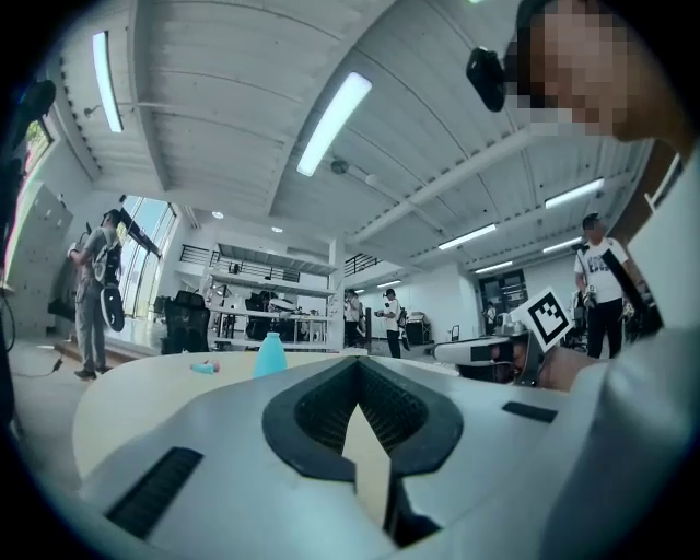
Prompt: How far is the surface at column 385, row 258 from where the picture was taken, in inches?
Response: 163.2 inches

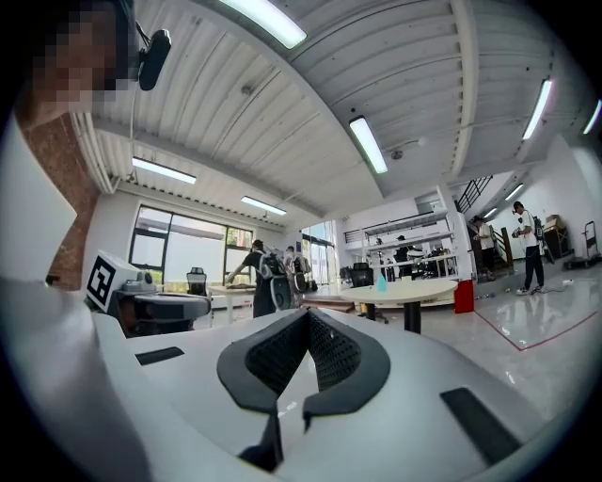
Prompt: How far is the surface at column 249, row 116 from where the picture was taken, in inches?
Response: 57.0 inches

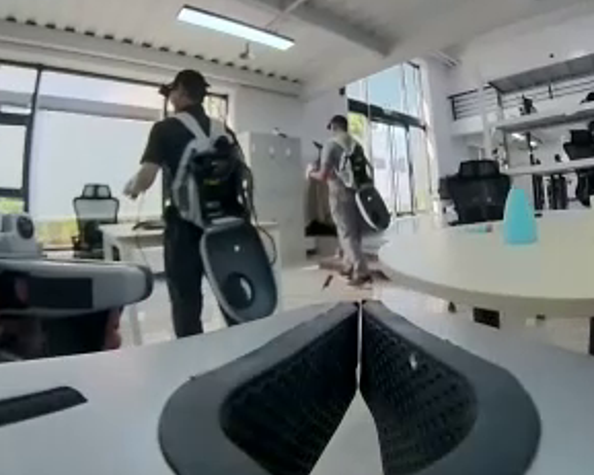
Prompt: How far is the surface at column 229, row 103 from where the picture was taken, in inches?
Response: 176.6 inches

